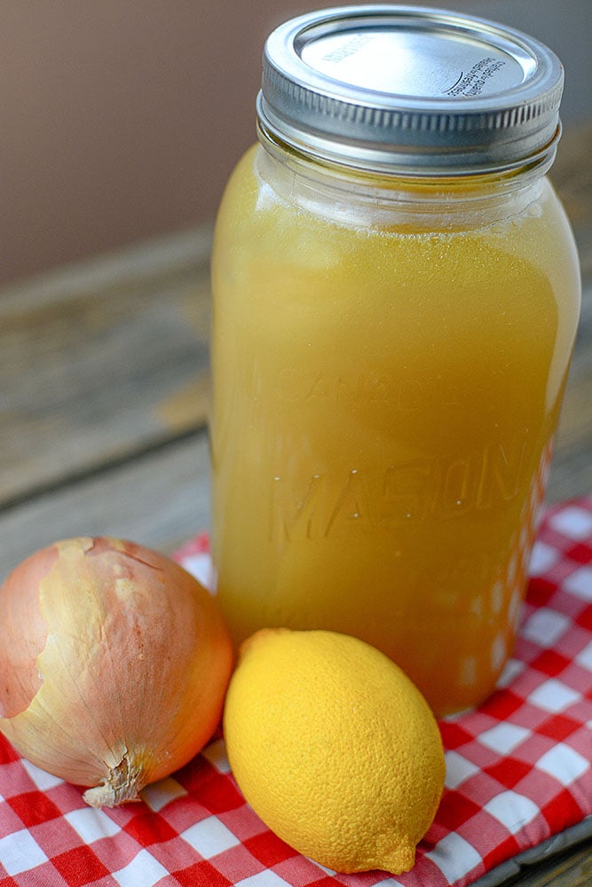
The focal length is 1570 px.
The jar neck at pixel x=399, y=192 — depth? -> 18.1 inches
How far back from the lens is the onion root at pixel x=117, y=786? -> 18.9 inches
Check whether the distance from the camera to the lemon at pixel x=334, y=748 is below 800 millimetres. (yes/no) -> Yes
